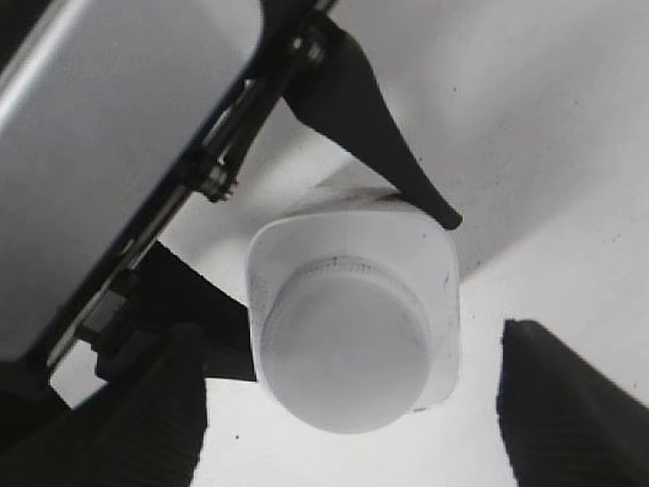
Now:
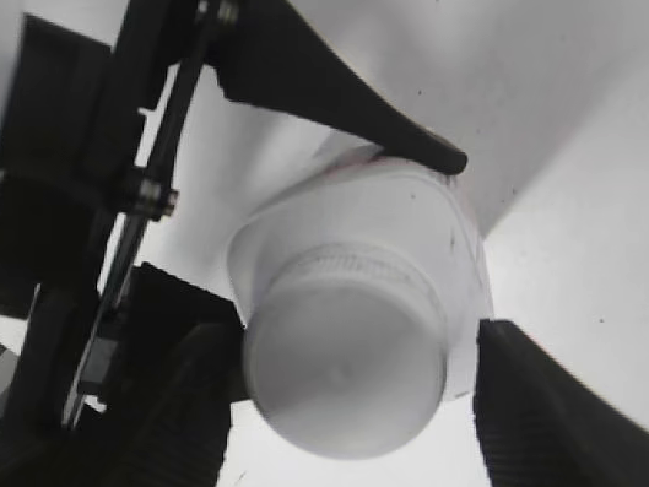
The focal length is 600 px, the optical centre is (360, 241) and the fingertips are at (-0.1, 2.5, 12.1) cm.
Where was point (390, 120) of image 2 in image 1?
[413, 172]
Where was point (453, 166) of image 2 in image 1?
[450, 222]
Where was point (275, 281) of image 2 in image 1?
[299, 274]
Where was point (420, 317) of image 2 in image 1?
[419, 327]
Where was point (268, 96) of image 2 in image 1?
[330, 127]
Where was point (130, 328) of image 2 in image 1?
[140, 289]
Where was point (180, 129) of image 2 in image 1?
[255, 134]
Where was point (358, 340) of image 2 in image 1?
[366, 335]
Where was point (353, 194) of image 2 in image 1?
[375, 222]
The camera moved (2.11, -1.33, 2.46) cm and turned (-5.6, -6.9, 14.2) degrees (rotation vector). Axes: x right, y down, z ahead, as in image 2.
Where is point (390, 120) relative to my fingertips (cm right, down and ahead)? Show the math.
Match in image 1: (413, 172)
Lens distortion: small
Without the rotation = (413, 172) rotated by (5.6, 6.9, -14.2) degrees = (461, 90)
Disparity in x = 461 − 390 = 71 px
Pixels from centre = 461 − 360 = 101 px
Depth = (focal length × move right − pixels from centre × move ahead) / disparity = (600 × 2.11 − 101 × 2.46) / 71 = (1266 − 248.46) / 71 = 1017.54 / 71 = 14.3 cm
Right of the camera = (x − centre x) × depth / focal length = (390 − 360) × 14.3 / 600 = 0.7 cm
Down from the camera = (y − centre y) × depth / focal length = (120 − 241) × 14.3 / 600 = -2.9 cm
Offset = (right, down, depth) − fingertips = (0.7, -2.9, 14.3) − (-0.1, 2.5, 12.1) = (0.8, -5.4, 2.2) cm
Would the fingertips close on that exact spot? no
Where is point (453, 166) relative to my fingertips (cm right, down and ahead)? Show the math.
Match in image 1: (450, 222)
Lens distortion: small
Without the rotation = (450, 222) rotated by (5.6, 6.9, -14.2) degrees = (511, 131)
Disparity in x = 511 − 453 = 58 px
Pixels from centre = 511 − 360 = 151 px
Depth = (focal length × move right − pixels from centre × move ahead) / disparity = (600 × 2.11 − 151 × 2.46) / 58 = (1266 − 371.46) / 58 = 894.54 / 58 = 15.4 cm
Right of the camera = (x − centre x) × depth / focal length = (453 − 360) × 15.4 / 600 = 2.4 cm
Down from the camera = (y − centre y) × depth / focal length = (166 − 241) × 15.4 / 600 = -1.9 cm
Offset = (right, down, depth) − fingertips = (2.4, -1.9, 15.4) − (-0.1, 2.5, 12.1) = (2.5, -4.4, 3.3) cm
Would the fingertips close on that exact spot? no
